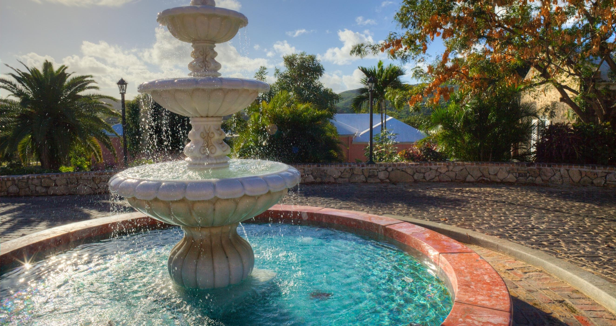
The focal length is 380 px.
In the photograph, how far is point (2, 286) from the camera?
3539 millimetres

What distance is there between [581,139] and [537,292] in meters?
8.97

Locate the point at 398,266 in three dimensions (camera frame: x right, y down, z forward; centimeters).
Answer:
(94, 107, 393)

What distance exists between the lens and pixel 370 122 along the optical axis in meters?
11.9

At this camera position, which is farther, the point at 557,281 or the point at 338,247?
the point at 338,247

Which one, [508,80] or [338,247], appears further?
[508,80]

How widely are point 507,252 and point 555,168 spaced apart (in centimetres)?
713

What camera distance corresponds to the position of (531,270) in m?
3.86

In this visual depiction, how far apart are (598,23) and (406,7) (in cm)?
515

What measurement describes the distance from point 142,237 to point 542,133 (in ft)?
36.0

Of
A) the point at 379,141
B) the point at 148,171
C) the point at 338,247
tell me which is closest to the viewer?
the point at 148,171

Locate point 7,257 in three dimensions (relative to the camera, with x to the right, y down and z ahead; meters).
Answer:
(-3.15, 0.99, 3.97)

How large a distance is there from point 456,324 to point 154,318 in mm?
2206

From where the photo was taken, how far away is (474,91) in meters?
11.4

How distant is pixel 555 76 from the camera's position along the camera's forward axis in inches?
441

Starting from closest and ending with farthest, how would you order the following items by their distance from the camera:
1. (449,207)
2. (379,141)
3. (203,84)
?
(203,84)
(449,207)
(379,141)

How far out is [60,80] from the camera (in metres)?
12.2

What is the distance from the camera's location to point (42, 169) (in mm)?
11281

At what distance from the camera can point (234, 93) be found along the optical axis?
3377mm

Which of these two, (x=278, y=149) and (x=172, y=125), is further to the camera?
(x=172, y=125)

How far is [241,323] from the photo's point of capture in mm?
2902

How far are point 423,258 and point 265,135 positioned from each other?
25.0ft

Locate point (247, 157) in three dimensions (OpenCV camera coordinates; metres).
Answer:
(-1.74, -0.15, 10.90)
